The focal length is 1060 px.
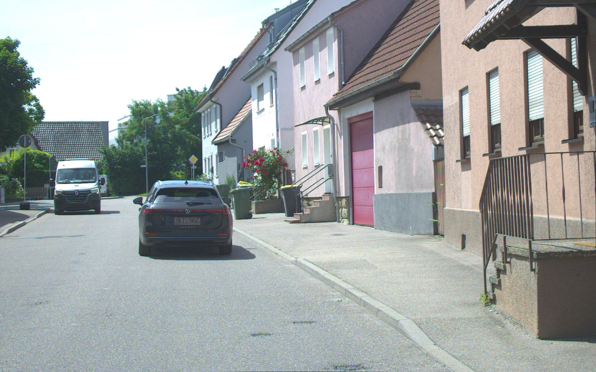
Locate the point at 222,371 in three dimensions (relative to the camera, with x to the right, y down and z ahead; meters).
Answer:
(-0.56, 1.42, 8.01)

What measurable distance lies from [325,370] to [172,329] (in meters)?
2.58

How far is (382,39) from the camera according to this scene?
100 feet

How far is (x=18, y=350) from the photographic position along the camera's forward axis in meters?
9.18

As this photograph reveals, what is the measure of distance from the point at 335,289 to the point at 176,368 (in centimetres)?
614

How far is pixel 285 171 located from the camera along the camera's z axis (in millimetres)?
39795

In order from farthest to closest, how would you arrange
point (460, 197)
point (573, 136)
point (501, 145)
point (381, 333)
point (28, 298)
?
1. point (460, 197)
2. point (501, 145)
3. point (28, 298)
4. point (573, 136)
5. point (381, 333)

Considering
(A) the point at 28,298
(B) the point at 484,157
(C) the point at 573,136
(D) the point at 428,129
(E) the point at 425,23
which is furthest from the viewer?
(E) the point at 425,23

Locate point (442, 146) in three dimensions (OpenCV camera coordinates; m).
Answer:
(3.11, -0.75, 22.60)

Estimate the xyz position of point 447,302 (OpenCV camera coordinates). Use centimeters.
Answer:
(163, 128, 1139)

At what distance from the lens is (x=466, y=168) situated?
18.7m

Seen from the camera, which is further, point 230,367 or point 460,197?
point 460,197

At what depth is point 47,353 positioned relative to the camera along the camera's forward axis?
888 cm

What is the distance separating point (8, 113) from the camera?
52470 millimetres

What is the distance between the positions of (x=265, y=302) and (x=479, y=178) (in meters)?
6.09

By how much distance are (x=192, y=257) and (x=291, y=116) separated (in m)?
20.8

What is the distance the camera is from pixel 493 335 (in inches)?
366

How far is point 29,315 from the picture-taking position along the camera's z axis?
1167 cm

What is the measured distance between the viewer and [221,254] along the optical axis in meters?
20.9

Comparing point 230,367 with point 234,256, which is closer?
point 230,367

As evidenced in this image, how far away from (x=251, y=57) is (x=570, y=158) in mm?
50517

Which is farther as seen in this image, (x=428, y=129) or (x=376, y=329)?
(x=428, y=129)

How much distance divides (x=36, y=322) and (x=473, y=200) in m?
9.28
